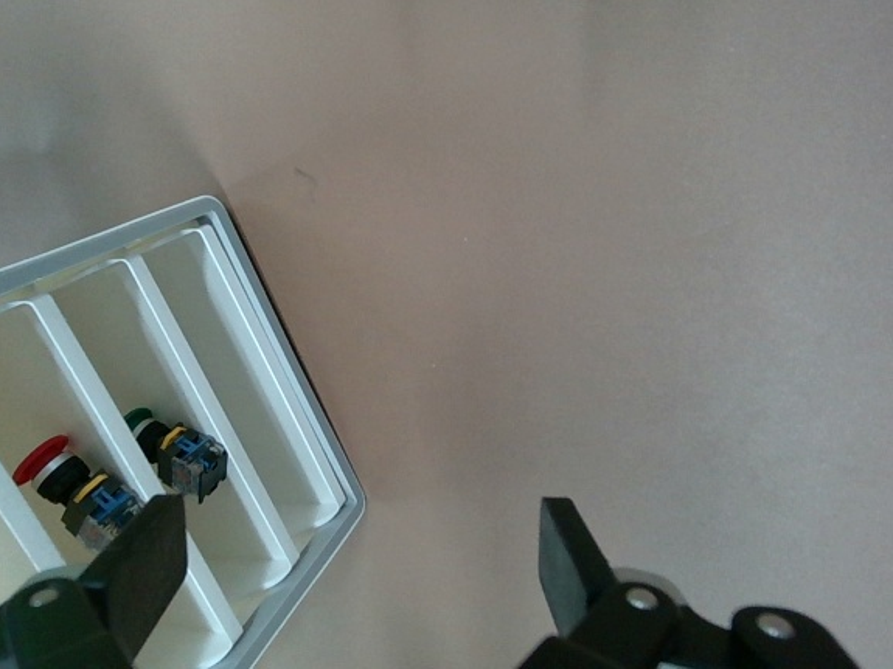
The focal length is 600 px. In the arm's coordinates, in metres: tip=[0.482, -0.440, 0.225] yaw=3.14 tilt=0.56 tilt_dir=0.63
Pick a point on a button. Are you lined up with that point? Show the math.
Button: pixel (48, 463)
Where the gripper would land: (557, 266)
Error right in the image ≈ -0.264 m
Error up in the image ≈ -0.110 m
Image right, in the arm's axes = (cos(yaw), sin(yaw)) = (cos(3.14), sin(3.14)) = (-1.000, 0.002)
Image up, in the arm's axes = (-sin(yaw), cos(yaw)) = (-0.002, -1.000)
Move = error right × image right + error up × image up = -0.264 × (-1.000, 0.002) + (-0.110) × (-0.002, -1.000) = (0.264, 0.109) m
Goal = tip + move = (0.482, -0.440) + (0.264, 0.109) = (0.746, -0.331) m
Distance to move = √(0.264² + 0.109²) = 0.286 m
Lined up (within 0.02 m)? 0.286 ≥ 0.02, so no
